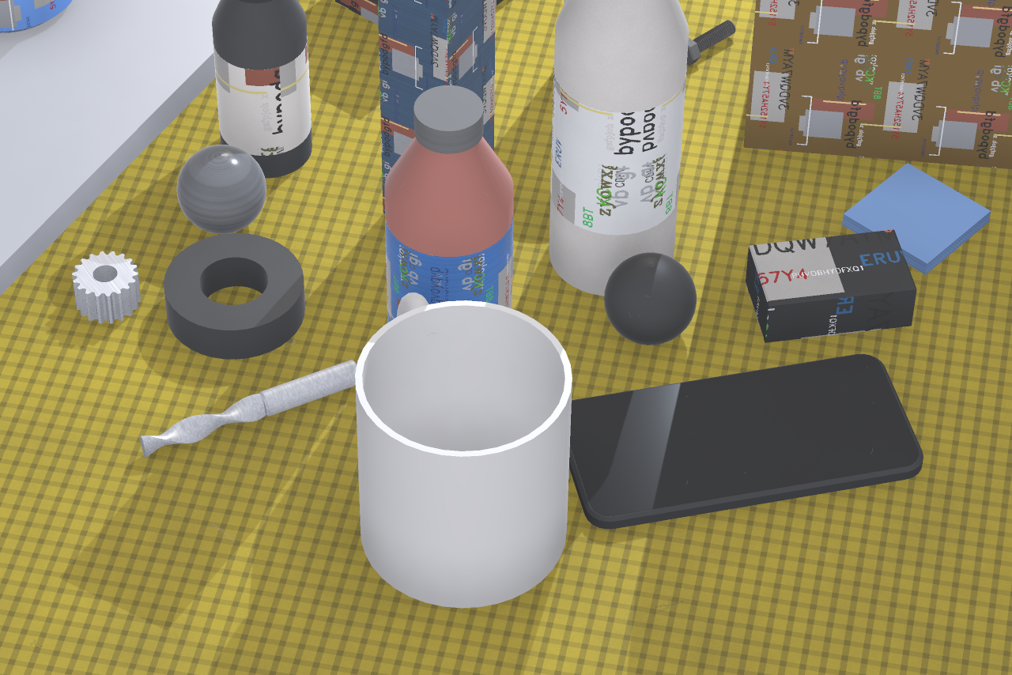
The estimated distance from the box at pixel (830, 285) to the ball at pixel (221, 189) is 0.9ft.
The distance from the camera to the box at pixel (830, 285) comes out to 4.7ft.
Measured point to point, the bolt at pixel (708, 40) and the spot at pixel (255, 322) are 1.0ft apart.
The depth of the ball at pixel (221, 189) is 4.8ft.
The spot at pixel (981, 141) has a depth from the camera of 5.0ft.
Between the spot at pixel (597, 619) and the bolt at pixel (708, 40), the more distant from the lens is the bolt at pixel (708, 40).
Measured point to point, the spot at pixel (470, 258) and the spot at pixel (503, 412) are 0.2ft apart.
The spot at pixel (503, 412) sits 4.5ft from the camera.
